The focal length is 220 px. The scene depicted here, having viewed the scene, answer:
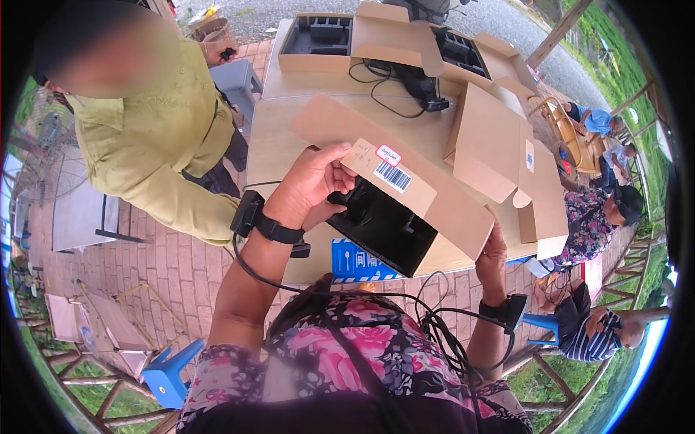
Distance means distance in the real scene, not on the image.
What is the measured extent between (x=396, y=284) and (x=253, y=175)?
1080 mm

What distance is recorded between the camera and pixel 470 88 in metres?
0.622

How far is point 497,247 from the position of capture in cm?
31.9

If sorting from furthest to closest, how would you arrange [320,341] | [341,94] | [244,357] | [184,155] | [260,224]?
[341,94] → [184,155] → [260,224] → [320,341] → [244,357]

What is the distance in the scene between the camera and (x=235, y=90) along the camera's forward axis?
1009 millimetres

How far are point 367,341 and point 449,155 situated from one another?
0.613 metres

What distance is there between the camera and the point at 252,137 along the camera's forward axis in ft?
2.073

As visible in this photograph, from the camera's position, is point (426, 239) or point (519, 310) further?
point (426, 239)

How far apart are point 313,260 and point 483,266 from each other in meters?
0.487

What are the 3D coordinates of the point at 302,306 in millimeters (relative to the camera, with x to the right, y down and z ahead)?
(-75, 174, 397)

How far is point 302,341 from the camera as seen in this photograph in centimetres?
25.0

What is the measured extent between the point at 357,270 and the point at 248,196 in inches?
14.63

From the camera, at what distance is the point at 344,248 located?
59.3cm

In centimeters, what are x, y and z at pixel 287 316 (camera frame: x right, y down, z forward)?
(-10.8, 19.9, 39.9)

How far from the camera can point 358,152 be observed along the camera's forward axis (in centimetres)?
31.4

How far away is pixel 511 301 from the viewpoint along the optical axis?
10.70 inches

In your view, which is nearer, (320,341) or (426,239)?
(320,341)

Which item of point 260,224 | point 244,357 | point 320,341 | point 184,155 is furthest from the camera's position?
point 184,155

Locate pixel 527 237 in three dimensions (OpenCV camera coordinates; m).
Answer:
(0.652, 0.079, 0.583)

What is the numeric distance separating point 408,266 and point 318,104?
40.8cm

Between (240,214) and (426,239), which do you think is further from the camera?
(426,239)

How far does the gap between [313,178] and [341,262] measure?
339 millimetres

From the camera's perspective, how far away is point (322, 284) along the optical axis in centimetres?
41.3
